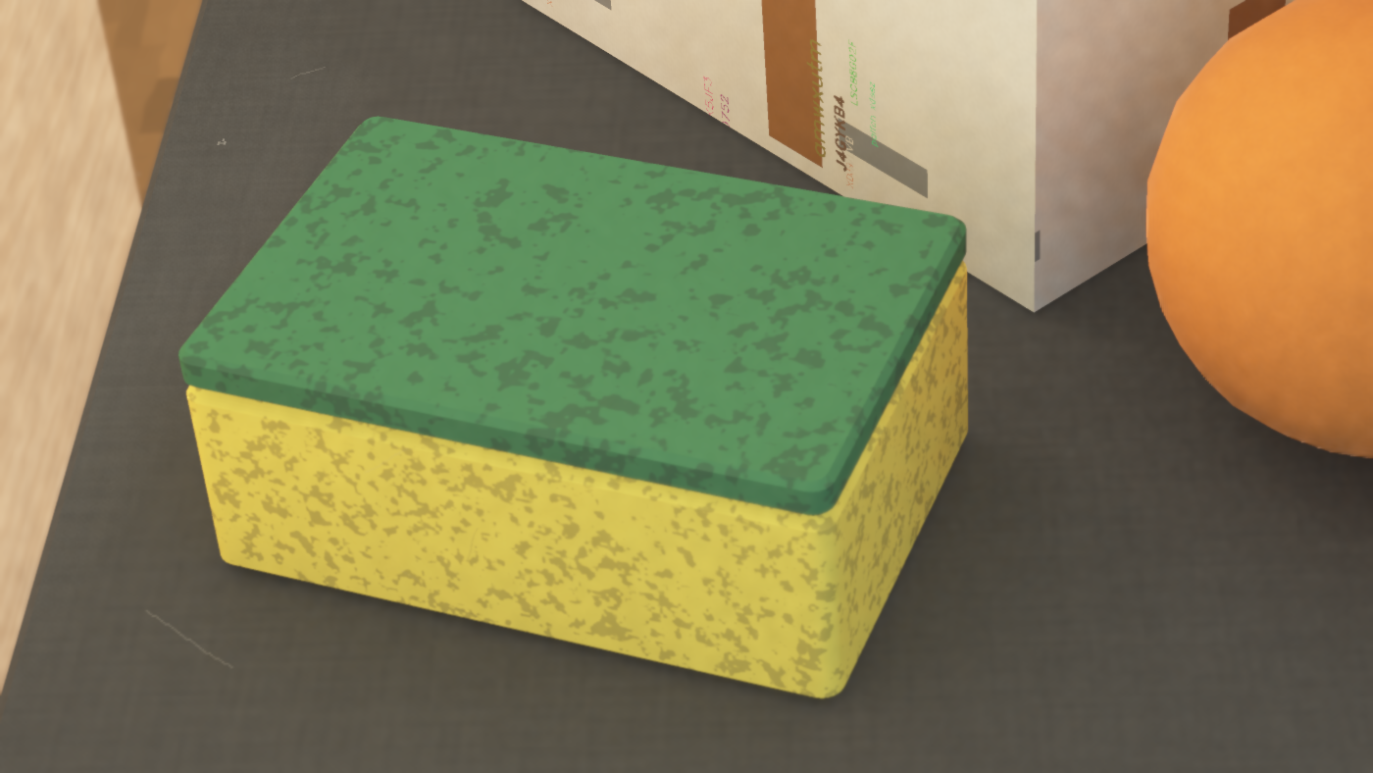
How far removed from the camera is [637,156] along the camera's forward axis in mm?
532

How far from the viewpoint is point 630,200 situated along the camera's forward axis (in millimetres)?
453

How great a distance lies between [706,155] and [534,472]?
12.6 centimetres

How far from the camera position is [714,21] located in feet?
1.721

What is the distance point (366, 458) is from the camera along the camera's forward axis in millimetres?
429

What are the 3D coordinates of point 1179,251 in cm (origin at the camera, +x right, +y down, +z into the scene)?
(7.0, -1.9, 43.9)

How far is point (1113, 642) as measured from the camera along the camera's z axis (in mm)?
433

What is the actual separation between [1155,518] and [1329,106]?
2.64 inches

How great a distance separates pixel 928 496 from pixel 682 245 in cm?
5.1

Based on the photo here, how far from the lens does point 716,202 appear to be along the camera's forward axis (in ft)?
1.480

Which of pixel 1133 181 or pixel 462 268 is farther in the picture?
pixel 1133 181

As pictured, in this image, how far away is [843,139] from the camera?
0.510 metres

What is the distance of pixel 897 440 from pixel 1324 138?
0.071 meters

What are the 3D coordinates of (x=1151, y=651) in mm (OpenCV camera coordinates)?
(65, 37, 431)

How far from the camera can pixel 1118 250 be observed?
498 mm

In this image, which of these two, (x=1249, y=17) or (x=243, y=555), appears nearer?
(x=243, y=555)

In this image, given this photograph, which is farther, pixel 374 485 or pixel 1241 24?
pixel 1241 24
